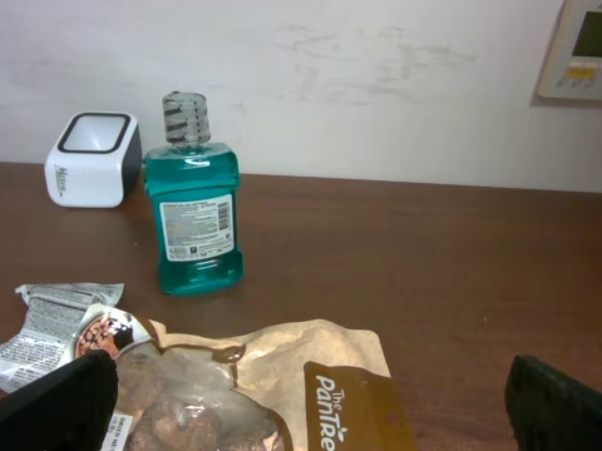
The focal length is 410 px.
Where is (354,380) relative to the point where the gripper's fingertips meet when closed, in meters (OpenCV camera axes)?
(0.033, 0.066, 0.168)

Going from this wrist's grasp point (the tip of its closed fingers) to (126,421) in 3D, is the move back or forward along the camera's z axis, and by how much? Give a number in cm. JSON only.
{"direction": "forward", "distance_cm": 13.7}

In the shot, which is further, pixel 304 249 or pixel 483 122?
pixel 483 122

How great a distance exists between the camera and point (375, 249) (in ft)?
1.507

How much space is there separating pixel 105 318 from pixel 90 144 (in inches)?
11.79

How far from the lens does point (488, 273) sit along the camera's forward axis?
1.403ft

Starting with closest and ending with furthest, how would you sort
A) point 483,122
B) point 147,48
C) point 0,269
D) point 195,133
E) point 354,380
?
point 354,380 → point 195,133 → point 0,269 → point 147,48 → point 483,122

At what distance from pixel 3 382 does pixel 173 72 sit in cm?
43.8

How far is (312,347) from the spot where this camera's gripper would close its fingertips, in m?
0.191

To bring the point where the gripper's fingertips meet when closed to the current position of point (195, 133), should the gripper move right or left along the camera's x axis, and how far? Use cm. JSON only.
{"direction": "left", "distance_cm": 8.2}

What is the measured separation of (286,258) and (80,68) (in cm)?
40.3

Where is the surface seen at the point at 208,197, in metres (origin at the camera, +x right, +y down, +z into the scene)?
(-0.075, -0.023, 0.334)

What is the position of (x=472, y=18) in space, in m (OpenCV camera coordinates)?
(0.226, -0.274, 0.527)

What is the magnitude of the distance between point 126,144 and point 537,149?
593 millimetres

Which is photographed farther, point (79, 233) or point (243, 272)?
point (79, 233)

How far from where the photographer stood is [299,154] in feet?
2.044

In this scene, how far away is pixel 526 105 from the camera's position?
22.95 inches

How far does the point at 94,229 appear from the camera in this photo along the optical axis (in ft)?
1.542

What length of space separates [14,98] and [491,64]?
67.5 centimetres

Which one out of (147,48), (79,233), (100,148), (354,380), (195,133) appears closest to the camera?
(354,380)

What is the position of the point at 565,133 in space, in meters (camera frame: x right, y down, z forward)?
(0.400, -0.140, 0.602)

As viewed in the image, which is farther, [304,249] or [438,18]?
[438,18]

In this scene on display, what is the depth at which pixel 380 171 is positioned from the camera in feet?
2.083

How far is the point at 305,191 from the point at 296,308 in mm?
254

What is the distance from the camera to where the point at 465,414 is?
27.9 cm

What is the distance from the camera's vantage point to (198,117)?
305mm

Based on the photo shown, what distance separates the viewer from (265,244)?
45.7cm
